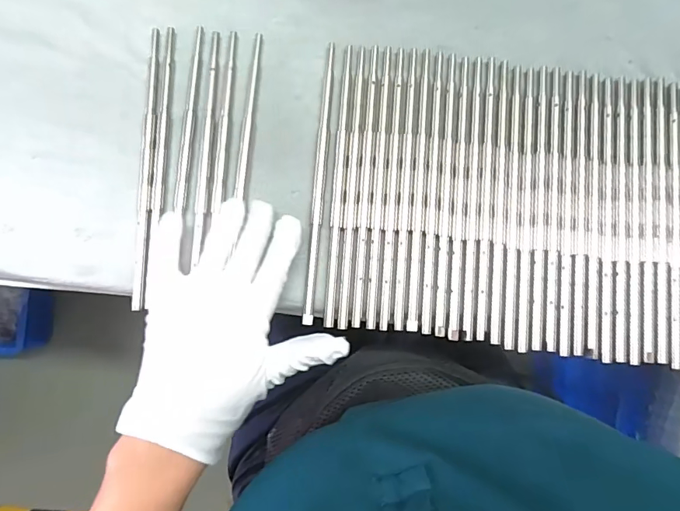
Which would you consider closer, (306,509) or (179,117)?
(306,509)

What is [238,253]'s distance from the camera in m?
0.307

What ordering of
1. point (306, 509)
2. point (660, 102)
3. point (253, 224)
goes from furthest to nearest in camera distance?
point (660, 102), point (253, 224), point (306, 509)

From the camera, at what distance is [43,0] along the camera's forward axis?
0.341 m

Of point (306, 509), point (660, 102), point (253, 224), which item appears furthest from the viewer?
point (660, 102)

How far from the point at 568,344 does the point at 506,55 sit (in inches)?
8.74

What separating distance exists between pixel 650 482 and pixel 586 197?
0.683 ft

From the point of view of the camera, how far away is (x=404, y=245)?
13.00 inches

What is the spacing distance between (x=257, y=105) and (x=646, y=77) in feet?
0.978

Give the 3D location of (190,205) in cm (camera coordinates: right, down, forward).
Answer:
(-11.0, -3.6, 32.7)

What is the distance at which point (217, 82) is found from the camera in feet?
1.121

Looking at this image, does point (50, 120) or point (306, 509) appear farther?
point (50, 120)

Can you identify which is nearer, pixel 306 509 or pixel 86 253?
pixel 306 509

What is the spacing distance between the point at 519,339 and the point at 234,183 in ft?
0.772

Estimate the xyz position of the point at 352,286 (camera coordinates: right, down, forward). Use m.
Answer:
(0.009, 0.023, 0.325)

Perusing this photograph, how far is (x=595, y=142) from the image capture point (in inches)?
13.65

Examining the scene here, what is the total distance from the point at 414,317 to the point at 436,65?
0.194 meters

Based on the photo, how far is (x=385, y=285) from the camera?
326 mm

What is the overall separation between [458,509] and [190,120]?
0.993 feet

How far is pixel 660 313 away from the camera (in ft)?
1.084

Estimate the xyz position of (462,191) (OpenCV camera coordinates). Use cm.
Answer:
(9.0, -4.7, 33.6)

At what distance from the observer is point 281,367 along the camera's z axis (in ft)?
0.947

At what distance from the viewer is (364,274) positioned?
12.83 inches
